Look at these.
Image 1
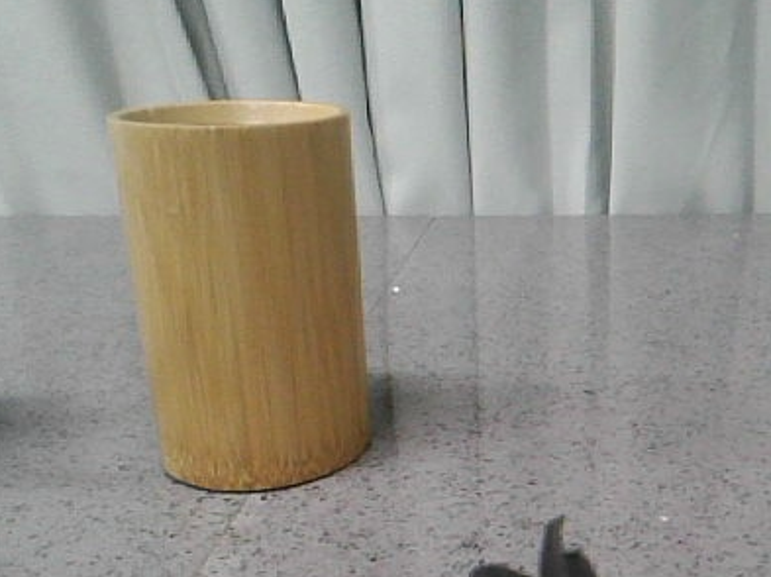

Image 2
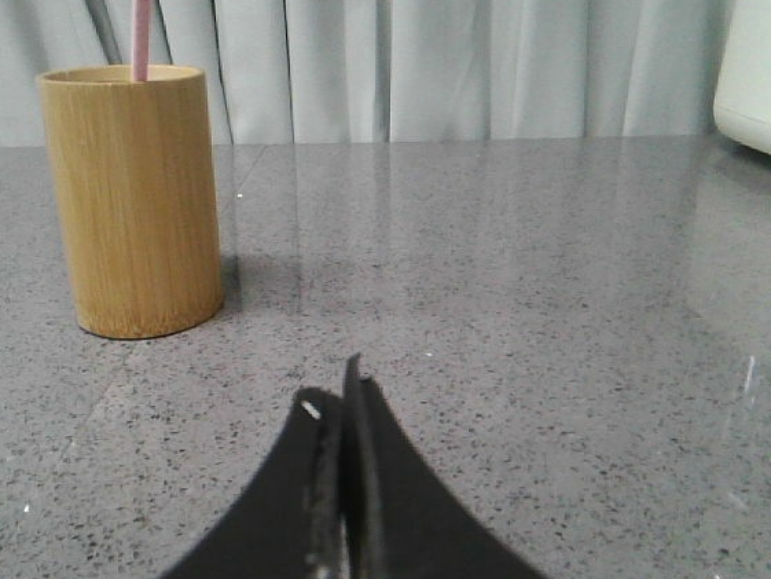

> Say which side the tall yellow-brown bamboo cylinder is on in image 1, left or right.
Left
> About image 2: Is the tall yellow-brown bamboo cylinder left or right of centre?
Left
